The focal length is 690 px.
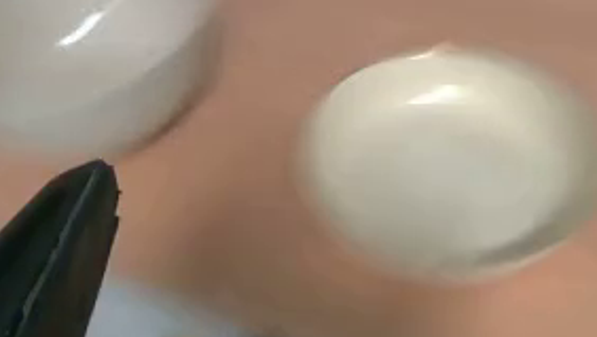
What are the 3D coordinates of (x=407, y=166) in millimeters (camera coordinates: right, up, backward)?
(56, 1, -354)

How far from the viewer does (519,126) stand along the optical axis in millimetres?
361

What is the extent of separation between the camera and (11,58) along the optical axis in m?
0.39

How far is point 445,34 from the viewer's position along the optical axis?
43.1cm

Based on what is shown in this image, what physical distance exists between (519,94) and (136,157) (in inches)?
8.25

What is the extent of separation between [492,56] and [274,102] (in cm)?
12.4

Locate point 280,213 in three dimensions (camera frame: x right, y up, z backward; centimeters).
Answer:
(-0.8, -2.2, -34.4)

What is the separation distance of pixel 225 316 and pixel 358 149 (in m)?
0.11

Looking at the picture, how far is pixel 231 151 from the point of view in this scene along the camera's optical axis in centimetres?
37.6

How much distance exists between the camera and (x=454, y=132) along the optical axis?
0.37m

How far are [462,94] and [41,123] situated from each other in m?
0.22

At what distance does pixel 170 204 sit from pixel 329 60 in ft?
0.45

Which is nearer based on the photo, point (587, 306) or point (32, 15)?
point (587, 306)

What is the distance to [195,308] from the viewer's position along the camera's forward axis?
324 millimetres

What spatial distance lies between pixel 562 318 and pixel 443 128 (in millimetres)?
122

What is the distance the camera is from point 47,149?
13.25 inches

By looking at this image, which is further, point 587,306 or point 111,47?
point 111,47

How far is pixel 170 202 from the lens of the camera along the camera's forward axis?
1.174 ft

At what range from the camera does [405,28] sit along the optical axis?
438 millimetres

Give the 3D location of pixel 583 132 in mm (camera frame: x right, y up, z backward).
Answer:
(142, 18, -337)
